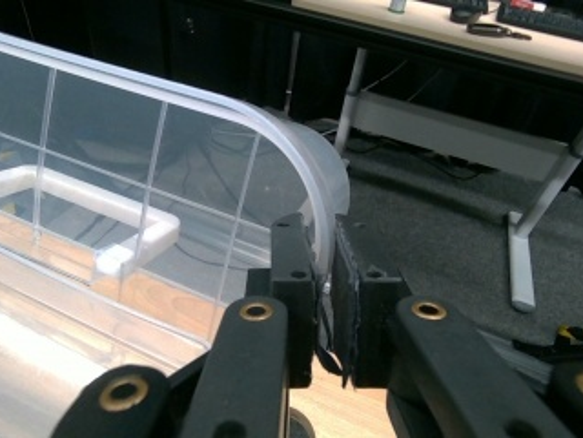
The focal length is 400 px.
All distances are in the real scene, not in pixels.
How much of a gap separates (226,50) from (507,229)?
1362 mm

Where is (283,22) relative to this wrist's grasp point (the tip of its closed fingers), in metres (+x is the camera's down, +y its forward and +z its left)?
(-0.444, 0.769, 0.025)

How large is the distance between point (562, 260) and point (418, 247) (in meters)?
0.558

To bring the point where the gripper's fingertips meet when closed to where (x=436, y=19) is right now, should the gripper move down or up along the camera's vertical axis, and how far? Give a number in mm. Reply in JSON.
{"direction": "up", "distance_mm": 476}

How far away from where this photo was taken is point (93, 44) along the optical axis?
52.30 inches

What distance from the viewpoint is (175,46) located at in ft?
4.262

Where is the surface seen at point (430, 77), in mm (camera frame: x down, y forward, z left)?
(-566, 1592, -558)

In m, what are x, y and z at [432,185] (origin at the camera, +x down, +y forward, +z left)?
(-0.148, 1.753, -0.621)

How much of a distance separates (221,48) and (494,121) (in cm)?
113.5

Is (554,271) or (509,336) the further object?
(554,271)

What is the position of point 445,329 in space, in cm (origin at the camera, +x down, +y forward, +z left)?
(1.8, 6.5, -2.5)

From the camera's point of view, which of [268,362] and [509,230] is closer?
[268,362]

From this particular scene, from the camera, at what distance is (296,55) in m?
1.841

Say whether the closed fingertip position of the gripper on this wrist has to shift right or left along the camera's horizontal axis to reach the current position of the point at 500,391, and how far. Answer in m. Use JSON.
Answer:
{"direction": "right", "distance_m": 0.021}

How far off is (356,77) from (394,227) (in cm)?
56.5

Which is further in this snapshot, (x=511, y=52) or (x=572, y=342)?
(x=572, y=342)

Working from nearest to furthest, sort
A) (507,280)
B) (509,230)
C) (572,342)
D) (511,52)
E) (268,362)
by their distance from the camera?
(268,362)
(511,52)
(572,342)
(507,280)
(509,230)

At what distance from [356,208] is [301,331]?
151.2 centimetres

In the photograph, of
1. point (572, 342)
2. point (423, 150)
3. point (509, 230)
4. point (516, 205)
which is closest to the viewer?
point (572, 342)

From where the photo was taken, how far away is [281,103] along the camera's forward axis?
2.035 meters

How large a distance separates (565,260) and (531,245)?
0.126 metres

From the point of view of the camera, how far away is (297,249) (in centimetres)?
9.2

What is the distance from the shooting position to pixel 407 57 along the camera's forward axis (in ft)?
2.658

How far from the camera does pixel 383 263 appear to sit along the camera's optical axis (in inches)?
3.26

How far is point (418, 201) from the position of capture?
1650 millimetres

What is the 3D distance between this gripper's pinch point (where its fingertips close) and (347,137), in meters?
1.479

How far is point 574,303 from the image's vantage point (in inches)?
52.42
